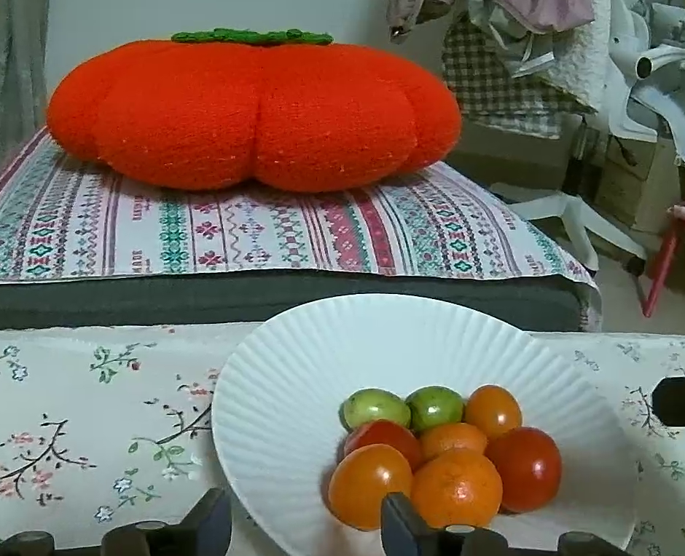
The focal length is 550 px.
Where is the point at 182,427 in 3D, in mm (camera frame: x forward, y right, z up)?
(270, -84, -77)

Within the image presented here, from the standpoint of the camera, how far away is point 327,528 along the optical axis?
0.201 meters

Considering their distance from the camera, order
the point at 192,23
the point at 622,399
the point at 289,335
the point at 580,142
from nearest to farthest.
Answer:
the point at 289,335
the point at 622,399
the point at 580,142
the point at 192,23

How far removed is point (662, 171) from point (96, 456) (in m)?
2.144

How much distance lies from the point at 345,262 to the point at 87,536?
0.839 feet

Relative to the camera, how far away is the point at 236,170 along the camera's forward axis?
1.263ft

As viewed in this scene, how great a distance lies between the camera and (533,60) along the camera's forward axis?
103.3cm

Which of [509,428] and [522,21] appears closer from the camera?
[509,428]

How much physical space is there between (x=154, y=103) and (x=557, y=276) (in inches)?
14.29

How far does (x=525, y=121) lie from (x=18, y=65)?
4.799ft

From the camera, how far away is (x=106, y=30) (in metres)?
1.594

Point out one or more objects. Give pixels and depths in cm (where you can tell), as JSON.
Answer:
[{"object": "white paper plate", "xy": [291, 391], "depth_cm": 27.4}, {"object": "big orange pumpkin cushion", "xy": [253, 107], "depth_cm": 36.7}, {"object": "striped cover", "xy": [248, 236], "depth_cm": 38.6}, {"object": "small orange tomato", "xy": [493, 412], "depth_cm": 27.0}, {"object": "red tomato", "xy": [525, 466], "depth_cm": 22.3}, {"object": "smaller tangerine", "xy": [452, 437]}]

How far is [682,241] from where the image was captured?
1597mm

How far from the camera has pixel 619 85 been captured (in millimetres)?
1087

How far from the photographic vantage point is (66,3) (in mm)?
1510

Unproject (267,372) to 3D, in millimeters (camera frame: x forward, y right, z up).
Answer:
(272, -38, -48)

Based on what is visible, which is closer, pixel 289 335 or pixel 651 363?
pixel 289 335

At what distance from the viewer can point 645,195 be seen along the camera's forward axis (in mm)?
1863
